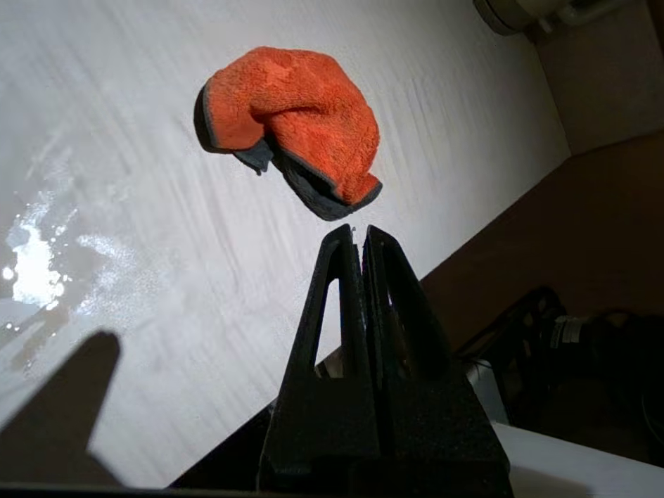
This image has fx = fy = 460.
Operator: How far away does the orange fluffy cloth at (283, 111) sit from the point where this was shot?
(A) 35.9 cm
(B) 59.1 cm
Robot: (A)
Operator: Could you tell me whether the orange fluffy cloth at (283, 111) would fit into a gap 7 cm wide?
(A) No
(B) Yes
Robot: (A)
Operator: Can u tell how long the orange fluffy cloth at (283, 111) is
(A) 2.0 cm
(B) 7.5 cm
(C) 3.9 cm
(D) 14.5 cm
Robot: (D)
